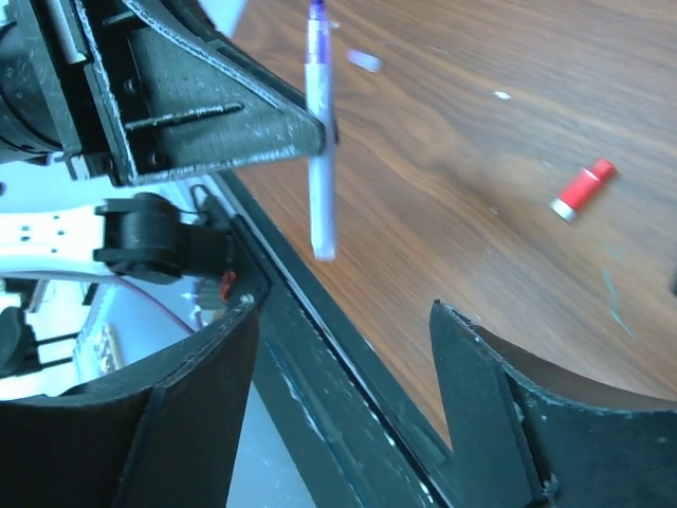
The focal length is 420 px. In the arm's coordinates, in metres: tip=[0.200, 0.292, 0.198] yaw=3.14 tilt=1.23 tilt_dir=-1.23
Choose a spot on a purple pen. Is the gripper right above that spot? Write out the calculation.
Purple pen: pixel (322, 201)
Where the gripper would land: (529, 329)
Offset right in the picture ≈ -0.015 m
Offset up in the picture ≈ 0.046 m
Picture right, in the arm's axes = (cos(yaw), sin(yaw)) = (cos(3.14), sin(3.14)) = (-1.000, 0.002)
Picture up, in the arm's axes = (-sin(yaw), cos(yaw)) = (-0.002, -1.000)
Move = offset right * picture right + offset up * picture up = -0.015 * (-1.000, 0.002) + 0.046 * (-0.002, -1.000) = (0.015, -0.046) m
Target = tip + move = (0.200, 0.292) + (0.015, -0.046) = (0.215, 0.246) m
Distance to move = sqrt(0.015^2 + (-0.046)^2) = 0.048 m
Lined up (within 0.02 m)? 0.048 >= 0.02, so no
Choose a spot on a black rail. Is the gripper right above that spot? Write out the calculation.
Black rail: pixel (349, 370)
Where the gripper would land: (529, 329)
Offset right in the picture ≈ -0.165 m
Offset up in the picture ≈ -0.031 m
Picture right, in the arm's axes = (cos(yaw), sin(yaw)) = (cos(3.14), sin(3.14)) = (-1.000, 0.002)
Picture up, in the arm's axes = (-sin(yaw), cos(yaw)) = (-0.002, -1.000)
Move = offset right * picture right + offset up * picture up = -0.165 * (-1.000, 0.002) + (-0.031) * (-0.002, -1.000) = (0.165, 0.031) m
Target = tip + move = (0.200, 0.292) + (0.165, 0.031) = (0.365, 0.323) m
Distance to move = sqrt(0.165^2 + 0.031^2) = 0.168 m
Lined up (within 0.02 m)? 0.168 >= 0.02, so no
